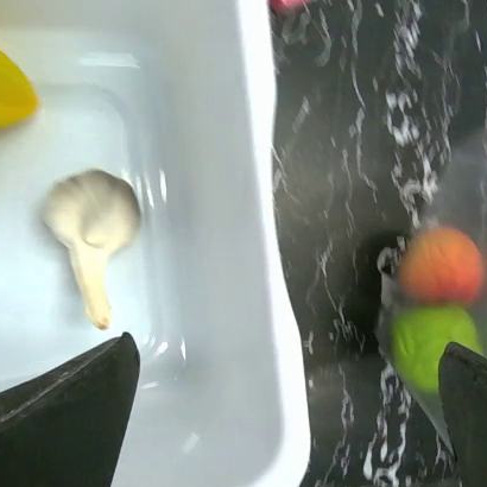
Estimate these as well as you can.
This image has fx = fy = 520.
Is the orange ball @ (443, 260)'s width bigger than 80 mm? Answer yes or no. No.
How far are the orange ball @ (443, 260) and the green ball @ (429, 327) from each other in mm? Straight-line distance, the orange ball @ (443, 260) to the green ball @ (429, 327): 50 mm.
